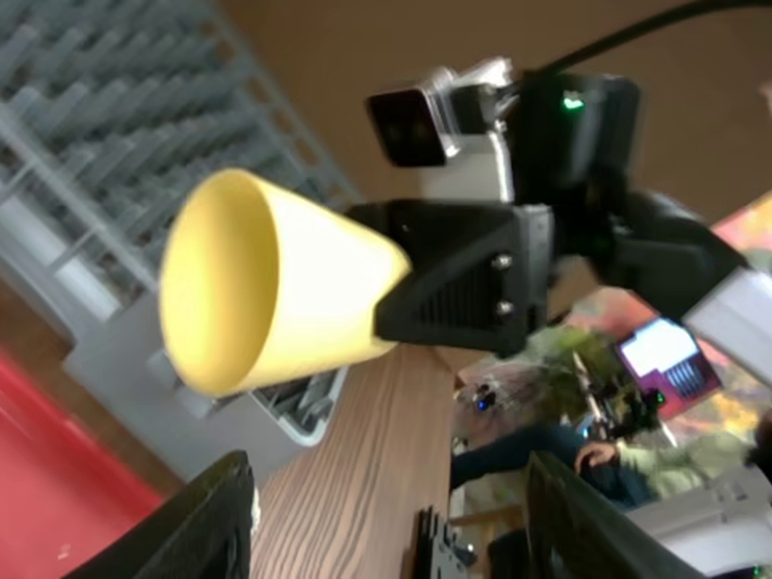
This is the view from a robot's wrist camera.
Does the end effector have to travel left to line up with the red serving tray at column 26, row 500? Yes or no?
Yes

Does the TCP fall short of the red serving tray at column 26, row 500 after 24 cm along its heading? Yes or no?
No

